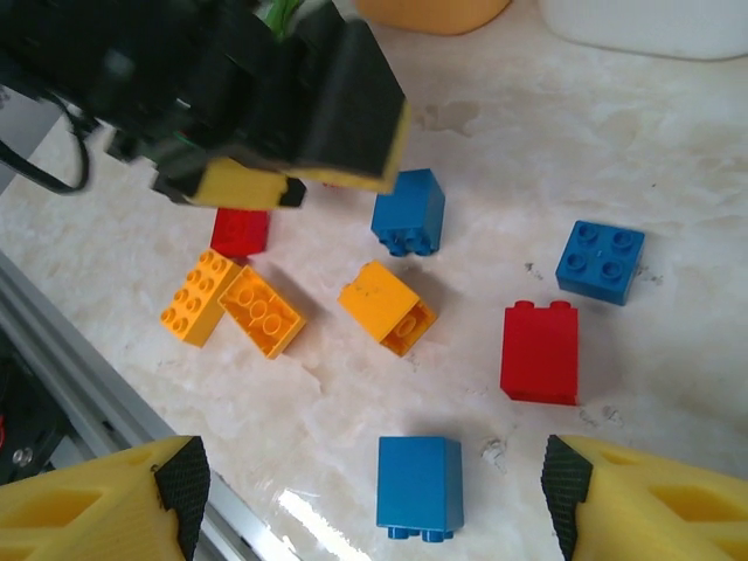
Should the robot shift its gripper right or left to make more space between the gripper and the red lego at (541, 336)? left
For a robot that picked up the yellow brick at (378, 298), which way would it carry it to reach the red lego at (541, 336), left or right in the frame? right
To get the blue lego at (418, 485) over to the red lego at (541, 336), would it have to go right or left in the image? right
The blue lego at (418, 485) stays where it is. Does the red lego at (541, 336) need to move up or down in the image to get there? down
Assess: does a 14 centimetres forward motion of the gripper leave the fingertips short of the red lego at (541, 336)? no
Image-space vertical direction needed to move the blue lego at (418, 485) onto the yellow brick at (378, 298): up or down? up
Would the gripper's fingertips be short of the blue lego at (418, 485) after a 5.1 centimetres push forward? yes
